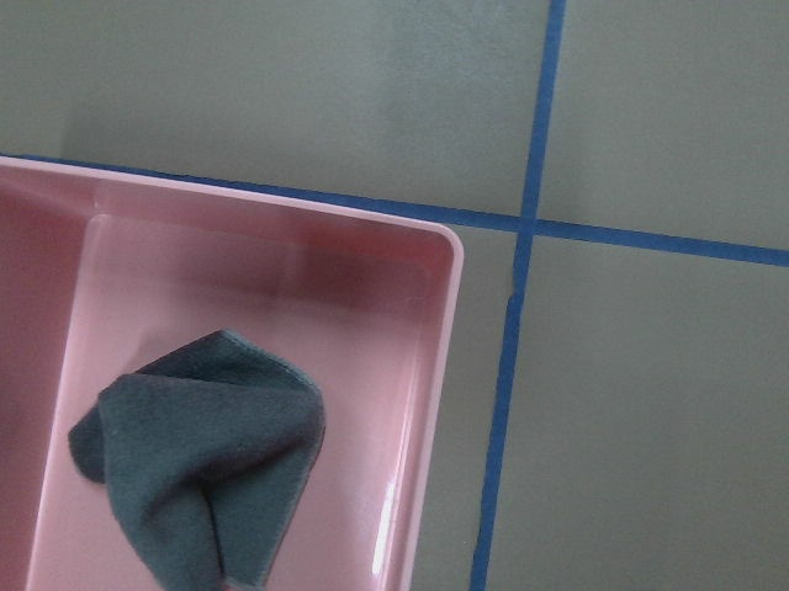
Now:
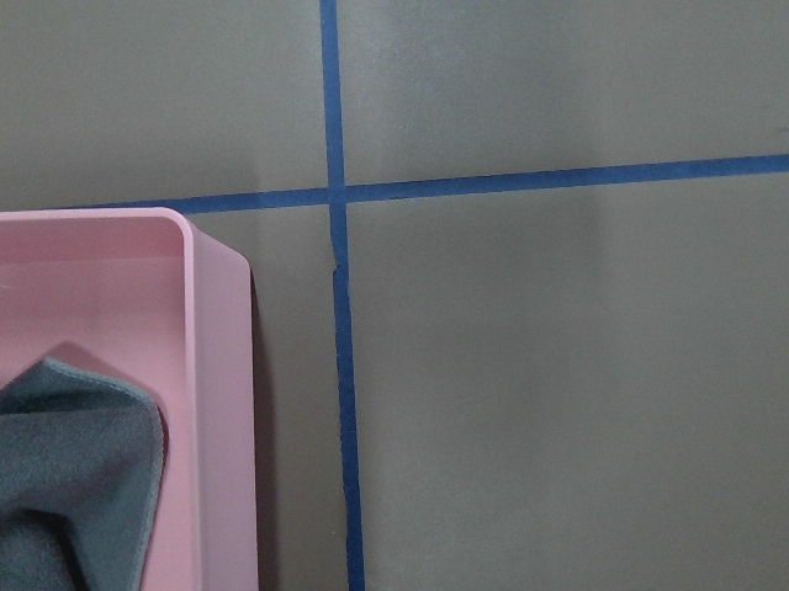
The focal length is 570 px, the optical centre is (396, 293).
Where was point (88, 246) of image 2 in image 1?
[301, 234]
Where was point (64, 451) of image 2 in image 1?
[247, 426]
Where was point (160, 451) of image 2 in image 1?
[320, 438]
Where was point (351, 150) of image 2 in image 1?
[548, 187]
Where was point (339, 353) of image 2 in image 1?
[503, 375]
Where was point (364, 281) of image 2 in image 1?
[538, 311]
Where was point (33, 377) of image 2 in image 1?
[212, 346]
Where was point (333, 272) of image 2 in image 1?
[510, 298]
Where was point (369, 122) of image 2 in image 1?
[570, 163]
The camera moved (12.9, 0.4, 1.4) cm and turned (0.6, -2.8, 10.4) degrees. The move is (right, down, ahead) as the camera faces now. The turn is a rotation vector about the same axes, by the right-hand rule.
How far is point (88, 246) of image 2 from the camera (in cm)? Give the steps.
Same point in image 1: (301, 234)
Lens distortion: small
With the camera's turn undone = (301, 234) rotated by (-0.6, 2.8, -10.4) degrees = (321, 256)
Shift in x = 321 − 88 = 233 px
Pixels from centre = 321 − 396 = -75 px
Depth = (focal length × move right − pixels from centre × move ahead) / shift = (570 × 12.9 − (-75) × 1.4) / 233 = (7353 − (-105)) / 233 = 7458 / 233 = 32.0 cm
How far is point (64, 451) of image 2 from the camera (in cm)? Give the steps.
Same point in image 1: (247, 426)
Lens distortion: small
With the camera's turn undone = (247, 426) rotated by (-0.6, 2.8, -10.4) degrees = (303, 453)
Shift in x = 303 − 64 = 239 px
Pixels from centre = 303 − 396 = -93 px
Depth = (focal length × move right − pixels from centre × move ahead) / shift = (570 × 12.9 − (-93) × 1.4) / 239 = (7353 − (-130.2)) / 239 = 7483.2 / 239 = 31.3 cm
